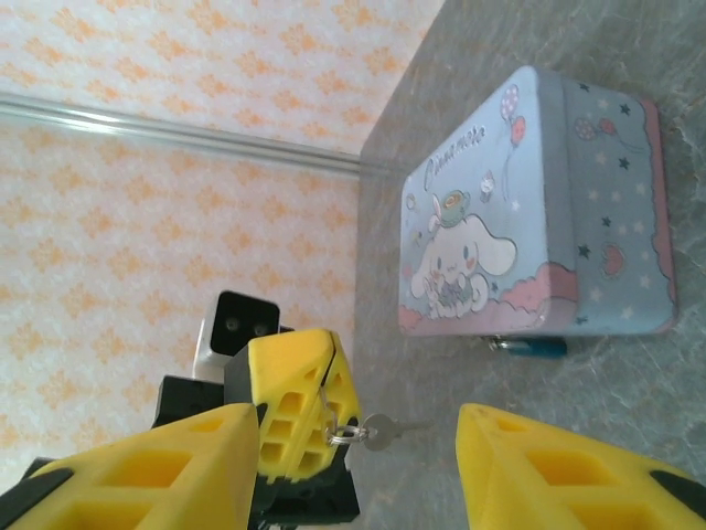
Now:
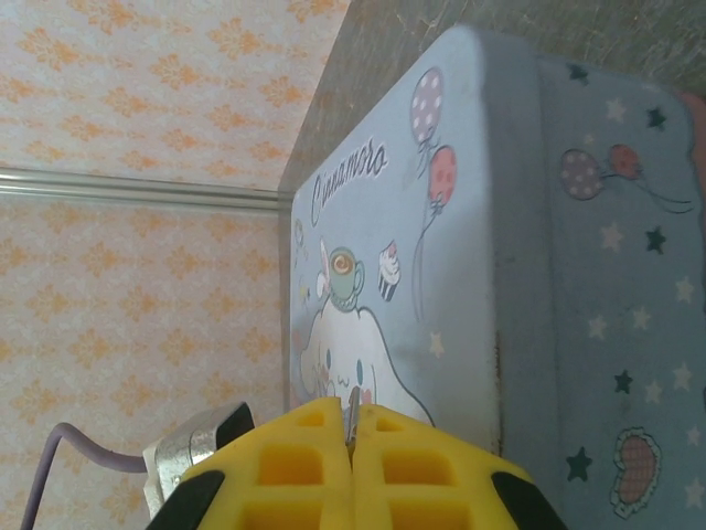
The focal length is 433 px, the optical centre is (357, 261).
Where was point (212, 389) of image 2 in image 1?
[292, 317]
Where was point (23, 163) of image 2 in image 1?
[158, 115]
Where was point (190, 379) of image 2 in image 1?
hidden
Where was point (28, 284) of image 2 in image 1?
[153, 213]
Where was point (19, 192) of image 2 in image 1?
[151, 139]
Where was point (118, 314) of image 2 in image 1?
[221, 246]
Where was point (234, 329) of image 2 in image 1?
[313, 270]
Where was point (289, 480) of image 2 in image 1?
on the gripper
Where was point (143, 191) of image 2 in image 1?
[247, 146]
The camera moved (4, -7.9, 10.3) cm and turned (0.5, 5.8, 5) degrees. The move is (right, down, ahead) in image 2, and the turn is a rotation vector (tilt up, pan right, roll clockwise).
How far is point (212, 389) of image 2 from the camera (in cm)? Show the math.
Match in image 1: (292, 317)
Lens distortion: small
With the camera's turn undone = (292, 317) rotated by (-0.5, -5.8, -5) degrees = (252, 330)
Shift in y = 330 − 389 = -59 px
Pixels from centre = 330 − 261 = 69 px
Depth = (focal length × move down − pixels from centre × move ahead) ÷ shift = (433 × (-7.9) − 69 × 10.3) ÷ (-59) = (-3420.7 − 710.7) ÷ (-59) = -4131.4 ÷ (-59) = 70.0 cm
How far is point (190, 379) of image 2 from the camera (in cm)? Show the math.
Match in image 1: hidden, so can't triangulate
Depth ≈ 68.2 cm
